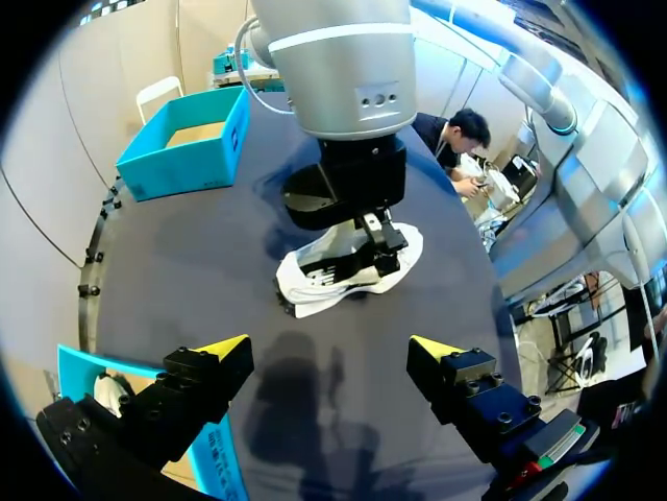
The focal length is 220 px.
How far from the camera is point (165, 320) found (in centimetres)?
30.4

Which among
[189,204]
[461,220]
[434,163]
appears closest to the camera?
[189,204]

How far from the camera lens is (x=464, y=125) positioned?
32.73 inches

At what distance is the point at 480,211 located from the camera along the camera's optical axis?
1.807m

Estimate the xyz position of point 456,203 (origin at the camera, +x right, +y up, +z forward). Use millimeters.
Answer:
(373, 156, 566)

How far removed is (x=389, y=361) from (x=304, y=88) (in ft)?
1.255

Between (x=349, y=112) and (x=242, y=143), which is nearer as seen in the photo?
(x=349, y=112)

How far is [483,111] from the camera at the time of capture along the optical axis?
1682 mm

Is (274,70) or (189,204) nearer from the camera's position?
(189,204)

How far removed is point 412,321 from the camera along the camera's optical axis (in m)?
0.377

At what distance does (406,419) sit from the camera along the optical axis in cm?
28.7

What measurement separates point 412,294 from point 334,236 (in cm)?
19.8

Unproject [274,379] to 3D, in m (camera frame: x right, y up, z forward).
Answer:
(-0.089, -0.194, 0.299)

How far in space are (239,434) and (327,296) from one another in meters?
0.276

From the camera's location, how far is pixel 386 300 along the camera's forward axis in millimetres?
391

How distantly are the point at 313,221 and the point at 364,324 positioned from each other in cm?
23.6

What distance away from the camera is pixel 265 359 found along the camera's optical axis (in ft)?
1.022

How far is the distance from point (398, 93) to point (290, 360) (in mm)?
357

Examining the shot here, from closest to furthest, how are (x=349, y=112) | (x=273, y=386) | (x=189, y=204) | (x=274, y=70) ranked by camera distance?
(x=349, y=112) < (x=273, y=386) < (x=189, y=204) < (x=274, y=70)

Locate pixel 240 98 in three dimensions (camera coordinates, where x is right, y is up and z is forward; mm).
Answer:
(-250, 430, 454)

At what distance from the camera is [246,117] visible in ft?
1.855

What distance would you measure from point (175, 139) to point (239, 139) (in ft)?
1.021

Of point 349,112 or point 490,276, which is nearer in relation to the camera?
point 349,112
